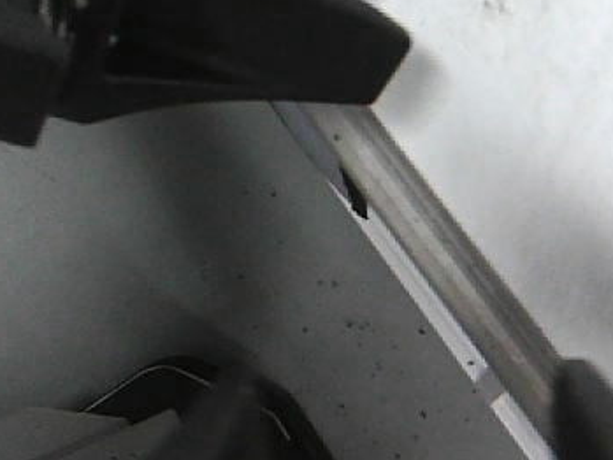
- Compute the depth of the point at x=234, y=72 in camera coordinates. Answer in centimetres. Just the number.
= 18.5
- I want to know how far the point at x=408, y=350 is from the camera. Answer in centimetres. Just the number.
= 114.1
- Give an estimate of the distance between the point at x=120, y=204 and the point at x=436, y=48. Answer in centimetres. Just the number.
= 108.0
- How far does the point at x=266, y=58 lie from the point of view of this shot (centimetres)? Just the number.
= 18.6
- Quick one: depth of the point at x=436, y=48 (centimetres)? Just the number.
= 23.8
- How far away from the viewer does the point at x=122, y=146 sit (centimetres)? Just the number.
= 129.6
- Give me the depth of the point at x=120, y=204. Answer in centimetres. Just the number.
= 127.6
- Between the point at x=408, y=350 and the point at x=122, y=146, how far is it (centimetres)? Just the number.
= 51.5
